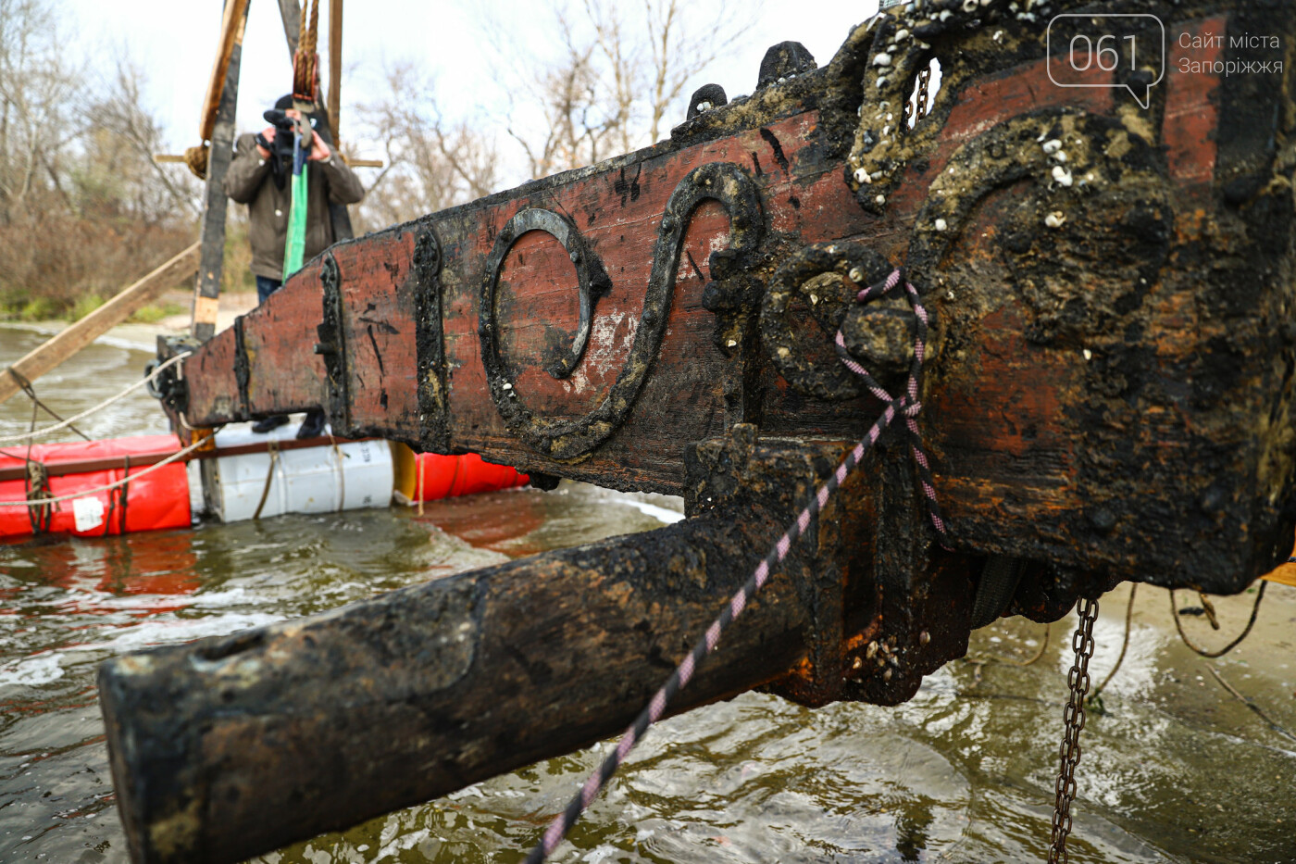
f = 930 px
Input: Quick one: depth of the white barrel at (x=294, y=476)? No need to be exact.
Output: approx. 390 centimeters
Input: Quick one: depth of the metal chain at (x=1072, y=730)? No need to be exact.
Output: approx. 122 centimeters
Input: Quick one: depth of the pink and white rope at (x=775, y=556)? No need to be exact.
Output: approx. 82 centimeters
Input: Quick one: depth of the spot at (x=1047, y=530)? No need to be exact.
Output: approx. 90 centimeters
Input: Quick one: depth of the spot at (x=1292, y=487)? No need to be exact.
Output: approx. 85 centimeters
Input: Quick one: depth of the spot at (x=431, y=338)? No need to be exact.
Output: approx. 167 centimeters
